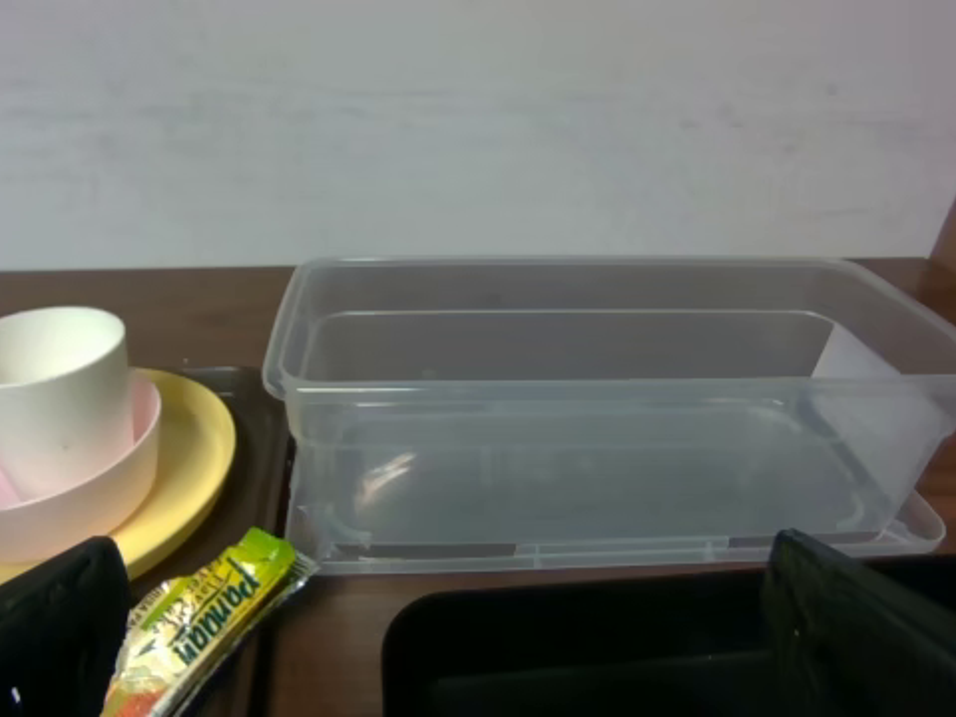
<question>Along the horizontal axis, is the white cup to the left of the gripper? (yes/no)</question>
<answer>yes</answer>
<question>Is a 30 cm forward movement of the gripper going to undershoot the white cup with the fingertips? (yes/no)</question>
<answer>no</answer>
